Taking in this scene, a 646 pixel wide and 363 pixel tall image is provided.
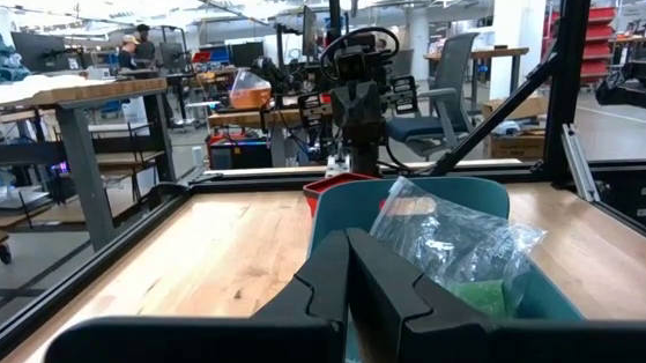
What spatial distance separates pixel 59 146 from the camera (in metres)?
1.809

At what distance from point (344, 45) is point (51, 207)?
1.935 meters

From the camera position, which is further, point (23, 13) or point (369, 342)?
point (23, 13)

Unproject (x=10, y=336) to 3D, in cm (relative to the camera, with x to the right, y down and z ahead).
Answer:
(-32.1, 16.0, 37.4)

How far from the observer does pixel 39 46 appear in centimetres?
387.6

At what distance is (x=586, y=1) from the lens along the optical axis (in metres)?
0.647

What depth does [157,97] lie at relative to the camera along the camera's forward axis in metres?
1.874

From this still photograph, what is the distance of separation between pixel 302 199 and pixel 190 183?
265 mm

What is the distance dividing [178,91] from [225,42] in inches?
36.25

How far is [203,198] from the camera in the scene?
2.574 ft

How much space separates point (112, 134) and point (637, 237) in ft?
6.842

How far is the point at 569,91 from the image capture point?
692mm

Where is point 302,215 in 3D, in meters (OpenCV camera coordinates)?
(-0.037, 0.060, 0.658)

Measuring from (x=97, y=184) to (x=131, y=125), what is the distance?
545 millimetres

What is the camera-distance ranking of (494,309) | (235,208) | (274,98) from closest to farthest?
1. (494,309)
2. (235,208)
3. (274,98)

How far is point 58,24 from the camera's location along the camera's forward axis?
4.510m

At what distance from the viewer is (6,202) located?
75.05 inches

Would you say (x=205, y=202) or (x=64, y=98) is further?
(x=64, y=98)

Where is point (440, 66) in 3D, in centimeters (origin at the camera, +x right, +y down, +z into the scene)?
(81.9, -80.0, 261.4)

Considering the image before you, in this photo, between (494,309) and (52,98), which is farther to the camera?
(52,98)

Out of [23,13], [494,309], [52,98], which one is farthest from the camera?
[23,13]

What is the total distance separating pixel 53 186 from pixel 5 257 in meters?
0.913

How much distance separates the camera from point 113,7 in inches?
185.62
